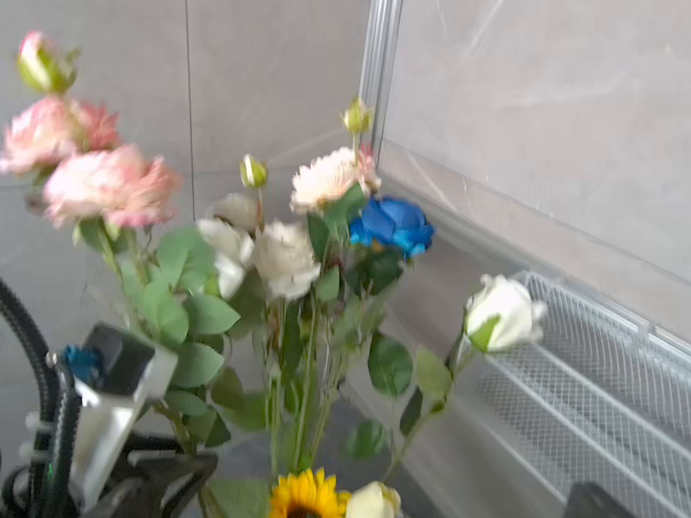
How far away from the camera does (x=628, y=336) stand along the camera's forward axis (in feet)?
1.35

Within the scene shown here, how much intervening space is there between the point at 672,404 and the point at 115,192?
20.08 inches

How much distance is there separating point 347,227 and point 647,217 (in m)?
0.29

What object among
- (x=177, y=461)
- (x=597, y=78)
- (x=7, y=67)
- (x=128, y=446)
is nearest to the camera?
(x=128, y=446)

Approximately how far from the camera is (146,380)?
26.5cm

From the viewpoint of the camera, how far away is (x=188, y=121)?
0.56 meters

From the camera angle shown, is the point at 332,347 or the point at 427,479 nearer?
the point at 332,347

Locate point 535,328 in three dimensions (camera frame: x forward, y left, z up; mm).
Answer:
(310, -142, -48)

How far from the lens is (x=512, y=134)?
50.3cm

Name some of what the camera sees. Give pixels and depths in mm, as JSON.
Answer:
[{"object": "deep blue rose", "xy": [392, 225], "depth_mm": 358}]

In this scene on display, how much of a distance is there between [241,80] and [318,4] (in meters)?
0.15

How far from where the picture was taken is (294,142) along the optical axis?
2.157 feet

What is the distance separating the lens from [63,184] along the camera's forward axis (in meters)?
0.31

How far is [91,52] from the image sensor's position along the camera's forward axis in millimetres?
479

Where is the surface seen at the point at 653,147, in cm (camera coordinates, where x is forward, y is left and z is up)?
(38.1, -28.6, 9.7)

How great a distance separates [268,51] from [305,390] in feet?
1.38

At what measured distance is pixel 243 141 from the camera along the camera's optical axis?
2.012 ft

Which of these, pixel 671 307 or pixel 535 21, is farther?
pixel 535 21
